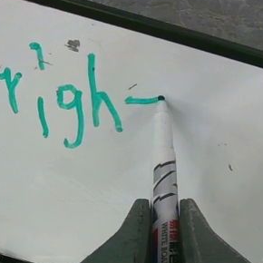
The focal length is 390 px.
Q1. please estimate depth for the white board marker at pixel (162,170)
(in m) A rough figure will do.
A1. 0.15 m

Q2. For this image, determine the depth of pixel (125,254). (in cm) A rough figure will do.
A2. 9 cm

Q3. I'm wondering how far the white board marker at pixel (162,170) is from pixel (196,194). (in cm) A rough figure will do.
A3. 7 cm

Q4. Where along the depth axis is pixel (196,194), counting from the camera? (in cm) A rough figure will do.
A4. 21 cm

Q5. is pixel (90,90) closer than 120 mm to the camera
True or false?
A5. False

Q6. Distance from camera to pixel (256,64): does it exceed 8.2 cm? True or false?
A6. True

